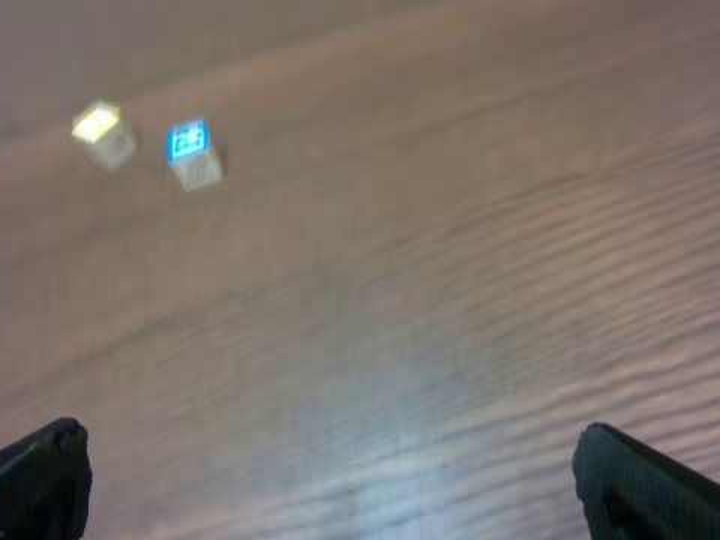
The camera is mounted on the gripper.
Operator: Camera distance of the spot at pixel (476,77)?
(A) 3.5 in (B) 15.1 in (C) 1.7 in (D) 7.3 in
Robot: (B) 15.1 in
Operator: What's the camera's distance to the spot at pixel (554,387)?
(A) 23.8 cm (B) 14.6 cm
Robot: (A) 23.8 cm
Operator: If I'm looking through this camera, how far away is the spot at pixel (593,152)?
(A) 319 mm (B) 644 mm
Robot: (A) 319 mm
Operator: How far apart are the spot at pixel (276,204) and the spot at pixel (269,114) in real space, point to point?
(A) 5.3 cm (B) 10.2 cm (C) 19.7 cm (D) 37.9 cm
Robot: (B) 10.2 cm
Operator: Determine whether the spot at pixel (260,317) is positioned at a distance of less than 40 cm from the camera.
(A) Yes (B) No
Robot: (A) Yes
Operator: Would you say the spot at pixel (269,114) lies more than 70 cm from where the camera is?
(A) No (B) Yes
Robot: (A) No
